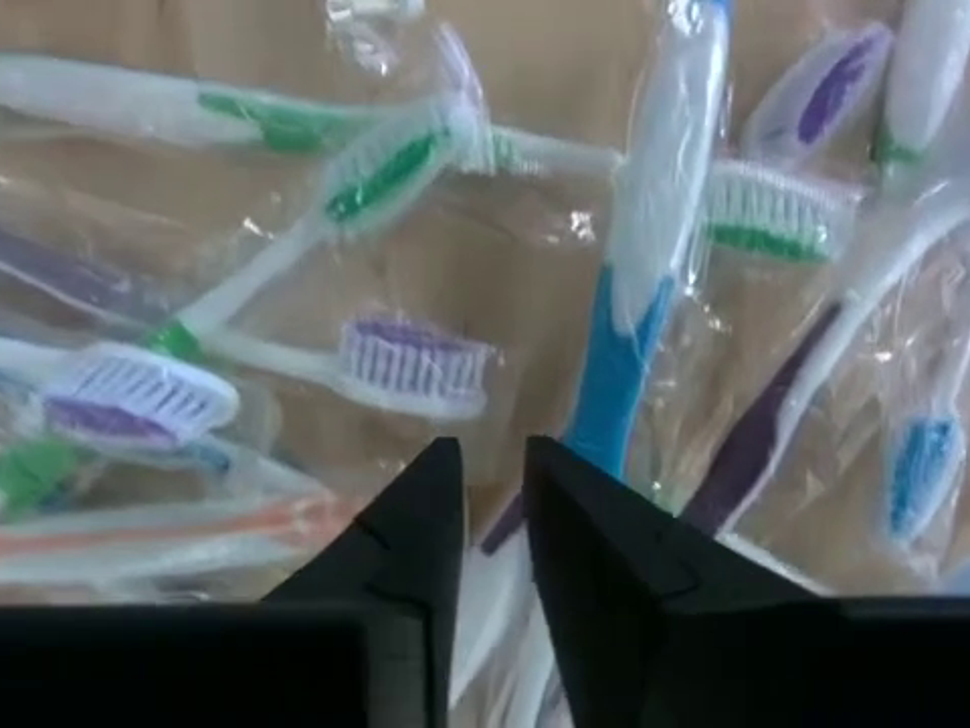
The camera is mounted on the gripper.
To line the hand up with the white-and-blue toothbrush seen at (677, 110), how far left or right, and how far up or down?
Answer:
right: 30 millimeters and up: 56 millimeters
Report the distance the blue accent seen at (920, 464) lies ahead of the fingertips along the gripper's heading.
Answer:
20 millimeters
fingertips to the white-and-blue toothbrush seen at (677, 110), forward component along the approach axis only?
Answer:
27 millimeters
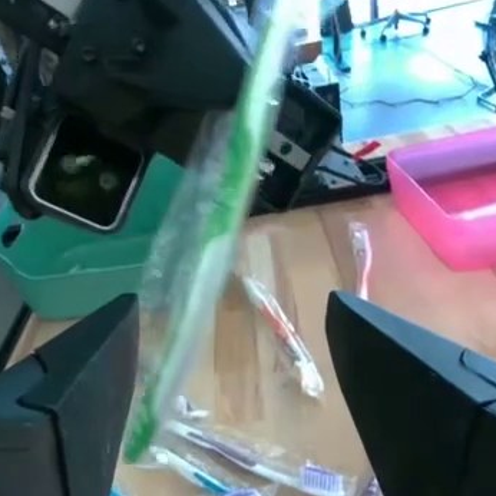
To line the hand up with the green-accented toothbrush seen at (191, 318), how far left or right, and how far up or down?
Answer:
left: 13 millimeters and down: 11 millimeters
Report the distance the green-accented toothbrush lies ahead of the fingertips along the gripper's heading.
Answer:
18 millimeters
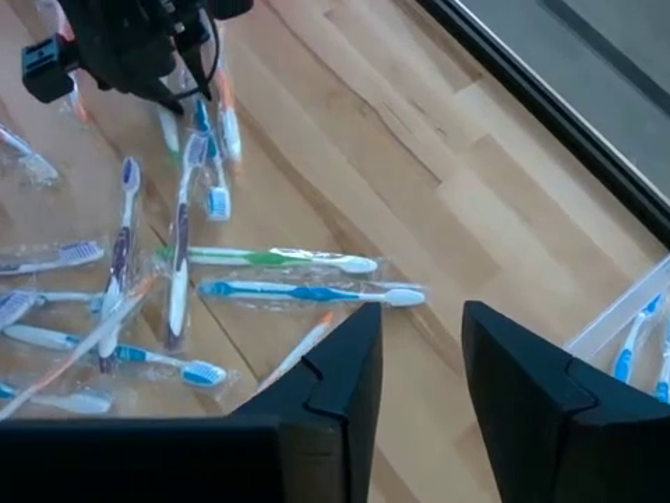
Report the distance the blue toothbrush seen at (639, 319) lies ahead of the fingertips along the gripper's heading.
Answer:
246 millimeters
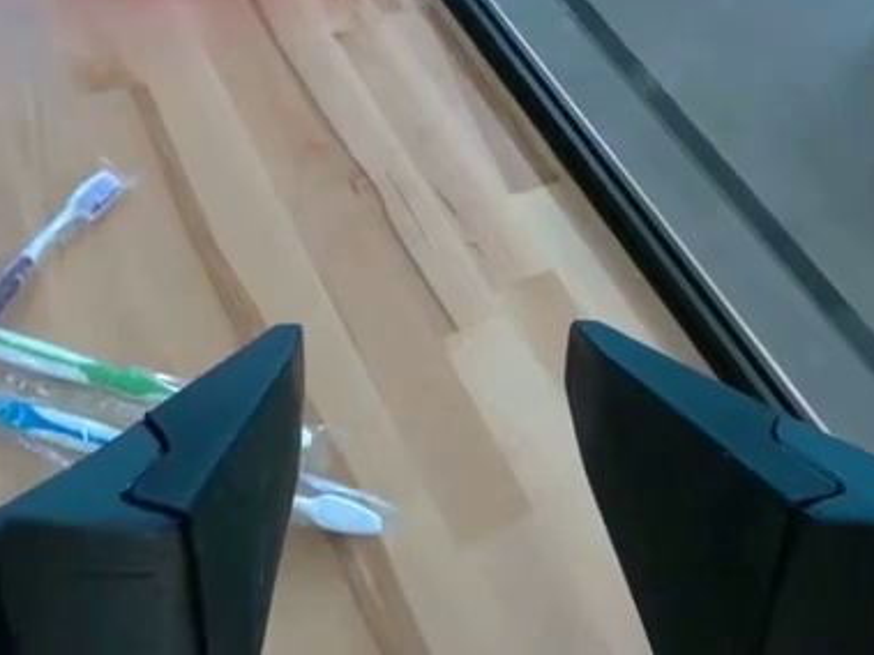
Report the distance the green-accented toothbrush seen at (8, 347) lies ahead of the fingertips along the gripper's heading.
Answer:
208 millimeters
